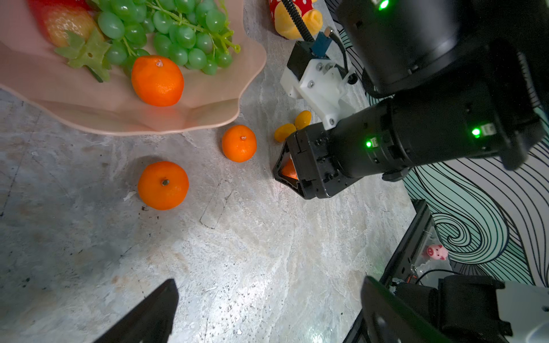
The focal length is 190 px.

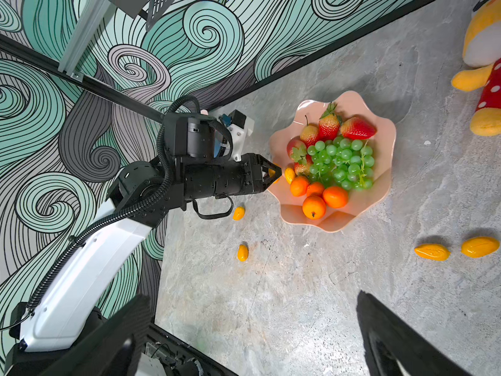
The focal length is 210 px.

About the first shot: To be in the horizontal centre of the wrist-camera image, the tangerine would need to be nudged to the right.
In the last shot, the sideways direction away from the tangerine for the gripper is left.
